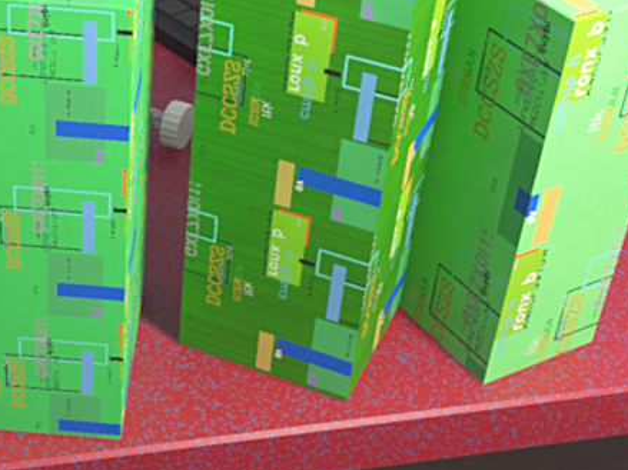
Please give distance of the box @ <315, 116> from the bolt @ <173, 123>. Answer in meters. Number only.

0.208

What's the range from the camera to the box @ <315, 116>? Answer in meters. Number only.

0.468

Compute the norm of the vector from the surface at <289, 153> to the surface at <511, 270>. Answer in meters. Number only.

0.104

